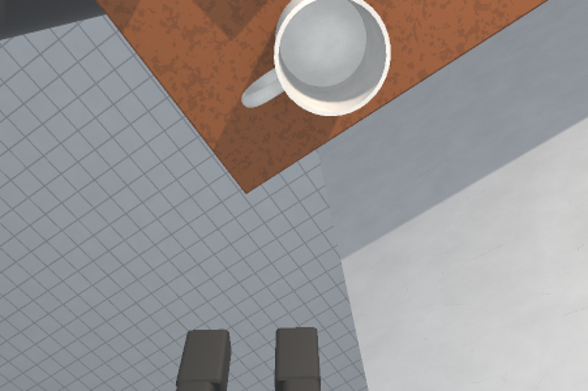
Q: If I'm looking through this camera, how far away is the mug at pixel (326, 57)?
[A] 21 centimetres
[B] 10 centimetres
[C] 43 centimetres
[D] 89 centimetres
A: C
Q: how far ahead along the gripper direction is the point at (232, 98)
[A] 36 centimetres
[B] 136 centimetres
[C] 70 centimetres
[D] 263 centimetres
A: A
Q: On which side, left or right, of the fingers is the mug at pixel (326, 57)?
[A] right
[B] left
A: A
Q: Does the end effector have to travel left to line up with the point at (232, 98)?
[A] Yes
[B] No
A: A
